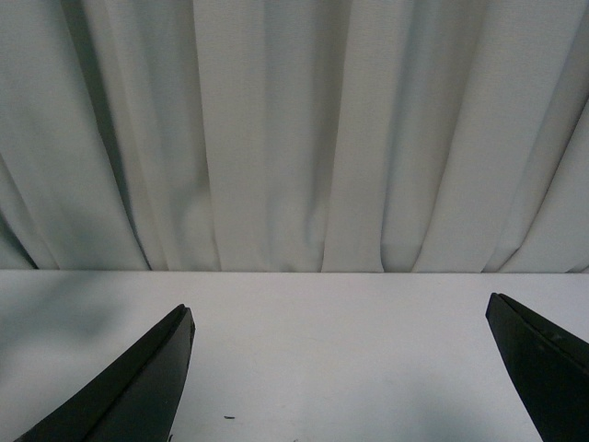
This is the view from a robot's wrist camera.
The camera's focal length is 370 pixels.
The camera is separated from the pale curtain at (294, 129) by 0.386 m.
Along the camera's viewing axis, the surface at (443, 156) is 0.417 m out.
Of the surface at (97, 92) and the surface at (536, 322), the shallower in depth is the surface at (536, 322).
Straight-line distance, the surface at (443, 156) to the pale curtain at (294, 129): 0.173 m.
